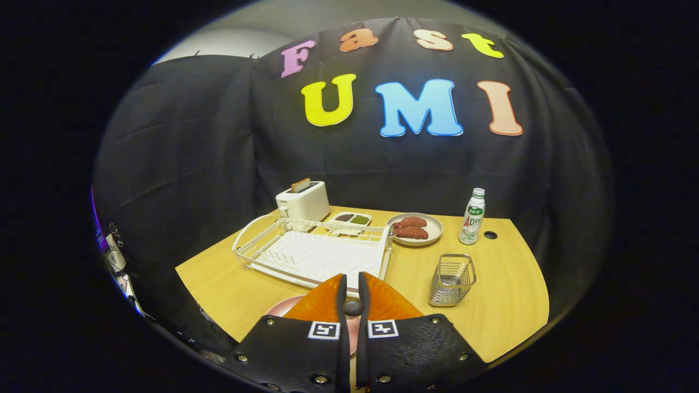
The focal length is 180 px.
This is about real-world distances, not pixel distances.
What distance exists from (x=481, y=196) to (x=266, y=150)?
1.104 meters

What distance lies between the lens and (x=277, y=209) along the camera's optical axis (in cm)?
92.0

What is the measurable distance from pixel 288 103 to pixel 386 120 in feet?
1.912

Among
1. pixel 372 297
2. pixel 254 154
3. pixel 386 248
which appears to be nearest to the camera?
pixel 372 297

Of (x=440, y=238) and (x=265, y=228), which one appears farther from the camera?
(x=265, y=228)

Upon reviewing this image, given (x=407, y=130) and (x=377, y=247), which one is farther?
(x=407, y=130)

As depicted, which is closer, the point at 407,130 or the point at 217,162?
the point at 407,130

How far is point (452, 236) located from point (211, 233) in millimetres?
1166

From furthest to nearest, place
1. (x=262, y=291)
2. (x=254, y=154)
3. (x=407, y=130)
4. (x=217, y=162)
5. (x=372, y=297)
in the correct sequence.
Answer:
(x=254, y=154) → (x=217, y=162) → (x=407, y=130) → (x=262, y=291) → (x=372, y=297)

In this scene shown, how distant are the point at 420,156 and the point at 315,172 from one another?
519mm

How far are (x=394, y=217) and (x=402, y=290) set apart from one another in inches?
14.00

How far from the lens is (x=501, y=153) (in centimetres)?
51.6

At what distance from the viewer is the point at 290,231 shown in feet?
2.030

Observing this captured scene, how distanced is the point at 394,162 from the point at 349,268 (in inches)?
20.61

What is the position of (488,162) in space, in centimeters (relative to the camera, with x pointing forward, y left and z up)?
(55.8, -54.1, 18.9)

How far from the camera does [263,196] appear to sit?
107.0cm

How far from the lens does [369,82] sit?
2.056ft

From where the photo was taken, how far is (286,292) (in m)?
0.348

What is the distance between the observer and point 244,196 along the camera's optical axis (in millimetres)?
958

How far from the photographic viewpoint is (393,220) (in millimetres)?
653

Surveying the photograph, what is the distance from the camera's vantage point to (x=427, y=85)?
537 mm

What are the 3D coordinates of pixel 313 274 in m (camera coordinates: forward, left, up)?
(0.415, 0.104, -0.206)

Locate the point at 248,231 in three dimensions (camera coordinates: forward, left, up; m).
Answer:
(0.665, 0.455, -0.138)
